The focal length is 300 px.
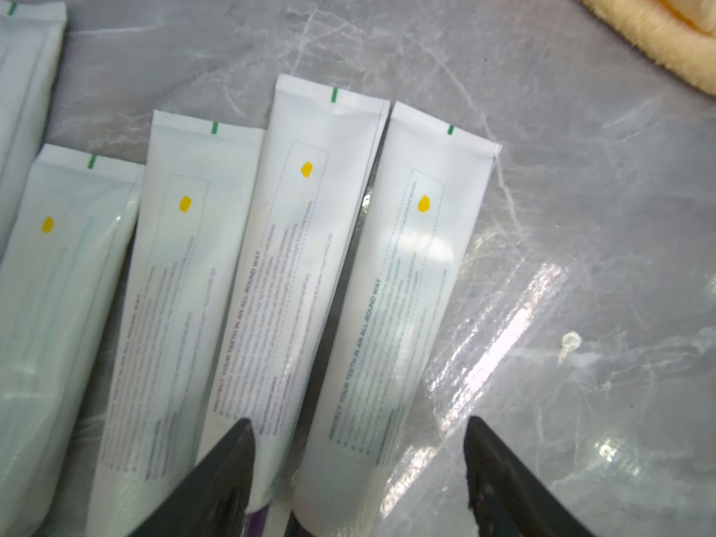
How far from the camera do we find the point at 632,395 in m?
0.128

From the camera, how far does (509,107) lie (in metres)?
0.131

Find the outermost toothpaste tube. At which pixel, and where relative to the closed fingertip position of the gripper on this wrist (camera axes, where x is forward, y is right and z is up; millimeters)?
(405,279), offset (31, 18, 45)

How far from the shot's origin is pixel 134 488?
11.5cm

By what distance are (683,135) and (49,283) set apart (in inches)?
10.61

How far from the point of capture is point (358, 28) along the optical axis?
0.133 m

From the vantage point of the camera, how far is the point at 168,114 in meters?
0.132

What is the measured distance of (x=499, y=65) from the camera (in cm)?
13.2

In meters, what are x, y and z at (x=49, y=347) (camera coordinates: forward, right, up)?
(0.111, -0.112, -0.027)

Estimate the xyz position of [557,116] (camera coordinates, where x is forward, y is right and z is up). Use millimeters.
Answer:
(131, 89, 64)

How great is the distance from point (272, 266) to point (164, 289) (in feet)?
0.145

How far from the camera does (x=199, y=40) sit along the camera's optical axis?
0.438ft

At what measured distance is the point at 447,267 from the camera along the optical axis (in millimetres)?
129

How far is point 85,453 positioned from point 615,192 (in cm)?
25.2

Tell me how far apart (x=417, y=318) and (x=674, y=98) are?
0.148 m
